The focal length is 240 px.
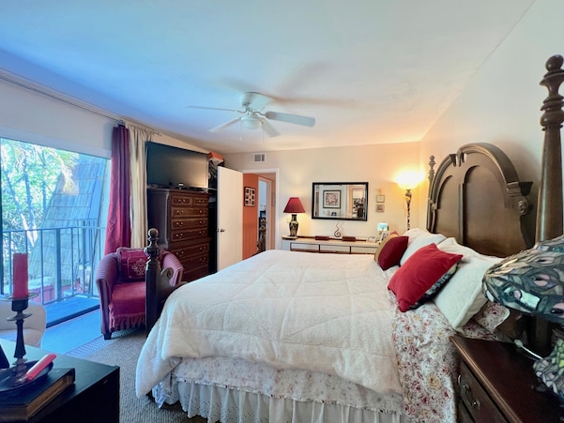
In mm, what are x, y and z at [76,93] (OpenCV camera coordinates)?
(-2071, -1192, 2558)

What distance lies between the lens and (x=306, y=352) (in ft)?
4.03

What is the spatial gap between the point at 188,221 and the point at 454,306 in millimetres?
3476

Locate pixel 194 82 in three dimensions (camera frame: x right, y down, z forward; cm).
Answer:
(-78, -116, 225)

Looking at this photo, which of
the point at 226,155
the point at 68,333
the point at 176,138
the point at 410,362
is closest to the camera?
the point at 410,362

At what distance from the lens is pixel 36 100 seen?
244 centimetres

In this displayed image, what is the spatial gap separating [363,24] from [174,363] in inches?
91.6

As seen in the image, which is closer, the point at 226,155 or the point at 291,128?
the point at 291,128

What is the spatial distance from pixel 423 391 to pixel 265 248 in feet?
17.7

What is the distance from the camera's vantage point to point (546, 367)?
0.70 metres

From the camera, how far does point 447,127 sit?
2564mm

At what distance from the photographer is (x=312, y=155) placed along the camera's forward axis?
4532 mm

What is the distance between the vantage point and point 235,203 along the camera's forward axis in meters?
4.79

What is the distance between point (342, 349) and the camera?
1188mm

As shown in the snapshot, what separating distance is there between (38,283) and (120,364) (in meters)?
2.10

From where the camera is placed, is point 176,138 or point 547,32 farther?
point 176,138

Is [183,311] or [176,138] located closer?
[183,311]

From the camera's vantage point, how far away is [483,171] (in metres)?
1.54

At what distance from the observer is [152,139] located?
3662 millimetres

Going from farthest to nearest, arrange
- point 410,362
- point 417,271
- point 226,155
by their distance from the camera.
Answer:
point 226,155 → point 417,271 → point 410,362

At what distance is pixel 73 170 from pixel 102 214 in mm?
627

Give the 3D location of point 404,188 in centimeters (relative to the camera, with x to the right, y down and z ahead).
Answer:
(192, -36, 377)

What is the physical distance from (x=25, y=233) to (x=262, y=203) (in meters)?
4.64
